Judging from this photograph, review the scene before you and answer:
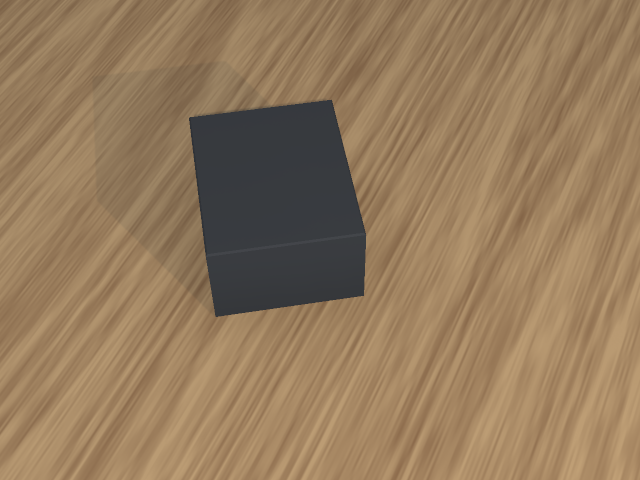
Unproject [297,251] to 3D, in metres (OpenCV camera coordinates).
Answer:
(-0.010, 0.005, 0.435)

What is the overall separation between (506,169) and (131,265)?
0.196m

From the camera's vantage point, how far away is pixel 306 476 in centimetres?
41.2

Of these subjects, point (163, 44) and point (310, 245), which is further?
point (163, 44)

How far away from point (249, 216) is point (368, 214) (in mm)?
82

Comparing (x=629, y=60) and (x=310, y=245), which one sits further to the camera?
(x=629, y=60)

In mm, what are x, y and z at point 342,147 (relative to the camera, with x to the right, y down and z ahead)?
(10, -43, 466)

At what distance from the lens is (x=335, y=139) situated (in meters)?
0.469

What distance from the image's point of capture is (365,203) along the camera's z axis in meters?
0.506

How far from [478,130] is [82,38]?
0.237 meters

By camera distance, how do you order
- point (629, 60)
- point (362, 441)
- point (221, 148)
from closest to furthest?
point (362, 441)
point (221, 148)
point (629, 60)

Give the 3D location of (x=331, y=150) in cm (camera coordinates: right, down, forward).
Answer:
(0.5, -4.1, 46.5)

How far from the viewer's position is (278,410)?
43.2 cm

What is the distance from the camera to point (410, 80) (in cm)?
56.3

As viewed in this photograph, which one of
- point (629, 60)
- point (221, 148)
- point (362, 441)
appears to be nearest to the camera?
point (362, 441)

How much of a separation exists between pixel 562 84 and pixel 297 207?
0.652ft

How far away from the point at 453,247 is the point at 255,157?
106 mm

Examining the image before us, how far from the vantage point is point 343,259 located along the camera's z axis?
445 millimetres

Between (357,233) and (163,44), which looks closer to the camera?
(357,233)

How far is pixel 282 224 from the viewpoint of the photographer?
43.7 cm

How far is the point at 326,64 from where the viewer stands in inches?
22.52

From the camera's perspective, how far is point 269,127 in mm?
475

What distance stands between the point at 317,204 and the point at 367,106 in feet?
0.404
